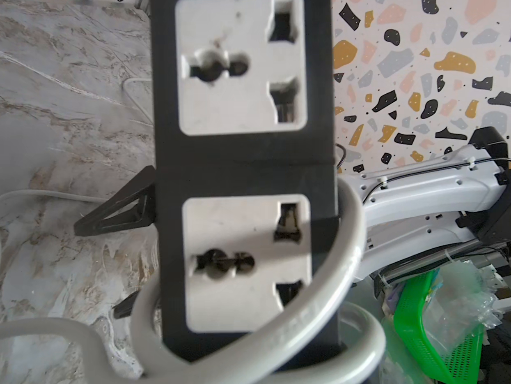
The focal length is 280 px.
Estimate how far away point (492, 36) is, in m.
0.532
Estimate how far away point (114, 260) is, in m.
0.397
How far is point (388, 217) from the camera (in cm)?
33.6
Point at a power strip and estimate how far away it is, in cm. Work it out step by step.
Pixel: (247, 223)
Opposite edges: (156, 153), (332, 147)
Size in the image = sqrt((332 - 156)^2 + (153 - 147)^2) = 176 px
Physical size ≈ 4.3 cm
Distance = focal length * physical size / size in the image = 280 * 4.3 / 176 = 6.8 cm
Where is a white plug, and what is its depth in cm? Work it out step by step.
Pixel: (239, 34)
Opposite edges: (178, 65), (305, 60)
Size in the image = sqrt((305 - 178)^2 + (65 - 60)^2) = 127 px
Physical size ≈ 3.1 cm
Distance = focal length * physical size / size in the image = 280 * 3.1 / 127 = 6.8 cm
